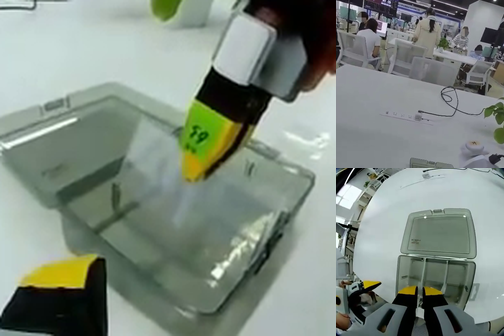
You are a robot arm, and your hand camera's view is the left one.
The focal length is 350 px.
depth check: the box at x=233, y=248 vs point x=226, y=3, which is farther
Point x=226, y=3.
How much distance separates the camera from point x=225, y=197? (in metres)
0.298 metres.
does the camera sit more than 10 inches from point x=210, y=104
No.
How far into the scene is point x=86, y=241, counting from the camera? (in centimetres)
19.7 centimetres.
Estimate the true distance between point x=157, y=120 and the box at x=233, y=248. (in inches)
5.7 inches.
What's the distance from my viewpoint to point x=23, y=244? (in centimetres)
22.6 centimetres.
